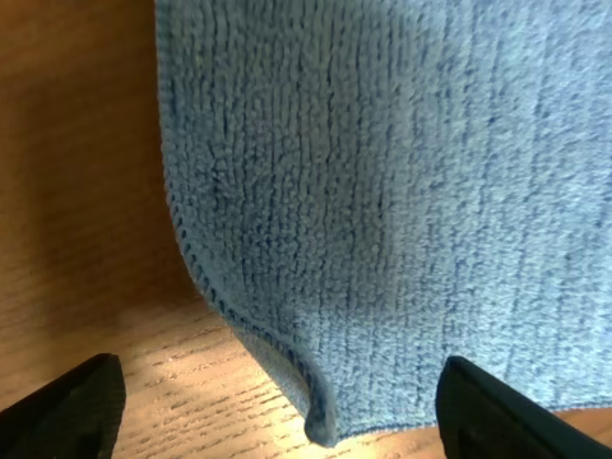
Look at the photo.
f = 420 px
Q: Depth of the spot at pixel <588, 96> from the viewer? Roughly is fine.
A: approximately 12 cm
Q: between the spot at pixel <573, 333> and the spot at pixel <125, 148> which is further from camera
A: the spot at pixel <573, 333>
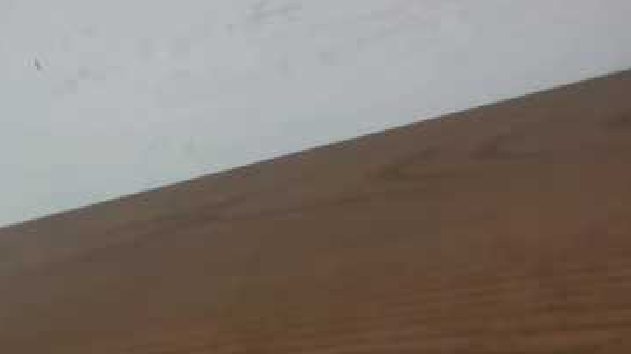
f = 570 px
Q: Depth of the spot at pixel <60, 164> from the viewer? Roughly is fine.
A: approximately 67 cm
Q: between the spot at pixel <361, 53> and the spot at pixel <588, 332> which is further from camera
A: the spot at pixel <361, 53>
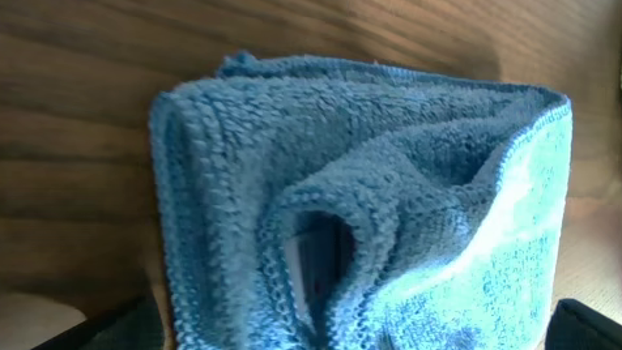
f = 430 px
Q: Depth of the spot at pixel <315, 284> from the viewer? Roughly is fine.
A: approximately 10 cm
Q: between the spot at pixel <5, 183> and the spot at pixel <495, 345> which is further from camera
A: the spot at pixel <495, 345>
